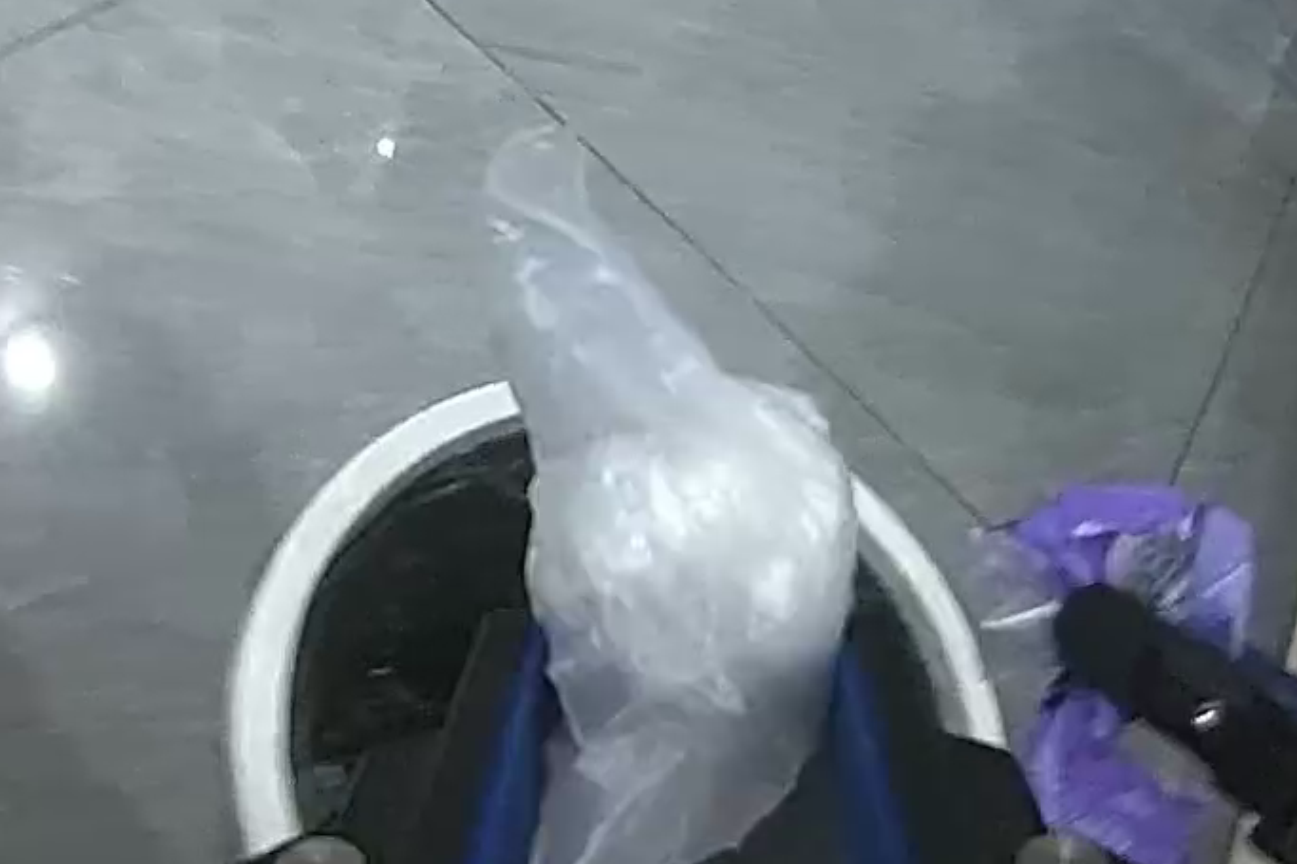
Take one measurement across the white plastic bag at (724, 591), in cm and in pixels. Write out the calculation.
Actual size ≈ 3.0 cm
Edge pixels: (531, 594), (852, 590)
Size in pixels = √((852 − 531)² + (594 − 590)²) = 321 px
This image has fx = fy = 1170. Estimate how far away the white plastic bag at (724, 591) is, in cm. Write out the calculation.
Distance = focal length × actual size / size in pixels = 1170 × 3.0 / 321 = 10.9 cm
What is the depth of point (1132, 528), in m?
0.219
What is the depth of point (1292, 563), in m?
0.925
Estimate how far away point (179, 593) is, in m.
0.548
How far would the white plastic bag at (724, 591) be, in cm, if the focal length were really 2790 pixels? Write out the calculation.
Distance = focal length × actual size / size in pixels = 2790 × 3.0 / 321 = 26.1 cm
